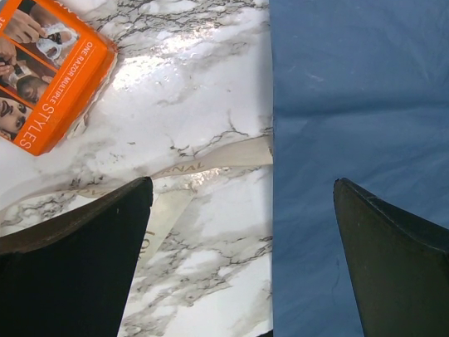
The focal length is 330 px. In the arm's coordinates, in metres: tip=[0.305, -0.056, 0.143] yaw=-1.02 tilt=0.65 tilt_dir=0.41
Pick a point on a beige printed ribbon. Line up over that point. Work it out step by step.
Beige printed ribbon: at (251, 153)
Where the gripper would land: (232, 131)
Gap right in the image: about 0.016 m
Gap up in the image: about -0.019 m
Image right, in the arm's axes = (cos(yaw), sin(yaw)) = (cos(-1.02), sin(-1.02)) = (0.523, -0.852)
Image up, in the arm's axes = (-sin(yaw), cos(yaw)) = (0.852, 0.523)
Move = gap right * image right + gap up * image up = 0.016 * (0.523, -0.852) + (-0.019) * (0.852, 0.523) = (-0.008, -0.024) m
New position = tip + move = (0.305, -0.056) + (-0.008, -0.024) = (0.297, -0.080) m
Length of the move = sqrt((-0.008)^2 + (-0.024)^2) = 0.025 m
Already lined up (within 0.02 m)? 0.025 >= 0.02, so no
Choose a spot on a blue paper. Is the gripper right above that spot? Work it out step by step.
Blue paper: at (396, 34)
Where the gripper would land: (232, 131)
Gap right in the image: about 0.135 m
Gap up in the image: about 0.078 m
Image right, in the arm's axes = (cos(yaw), sin(yaw)) = (cos(-1.02), sin(-1.02)) = (0.523, -0.852)
Image up, in the arm's axes = (-sin(yaw), cos(yaw)) = (0.852, 0.523)
Move = gap right * image right + gap up * image up = 0.135 * (0.523, -0.852) + 0.078 * (0.852, 0.523) = (0.137, -0.074) m
New position = tip + move = (0.305, -0.056) + (0.137, -0.074) = (0.442, -0.130) m
Length of the move = sqrt(0.137^2 + (-0.074)^2) = 0.156 m
Lined up (within 0.02 m)? 0.156 >= 0.02, so no
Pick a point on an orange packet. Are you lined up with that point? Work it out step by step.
Orange packet: at (49, 61)
Where the gripper would land: (232, 131)
Gap right in the image: about -0.125 m
Gap up in the image: about 0.058 m
Image right, in the arm's axes = (cos(yaw), sin(yaw)) = (cos(-1.02), sin(-1.02)) = (0.523, -0.852)
Image up, in the arm's axes = (-sin(yaw), cos(yaw)) = (0.852, 0.523)
Move = gap right * image right + gap up * image up = -0.125 * (0.523, -0.852) + 0.058 * (0.852, 0.523) = (-0.016, 0.137) m
New position = tip + move = (0.305, -0.056) + (-0.016, 0.137) = (0.289, 0.081) m
Length of the move = sqrt((-0.016)^2 + 0.137^2) = 0.138 m
Lined up (within 0.02 m)? 0.138 >= 0.02, so no
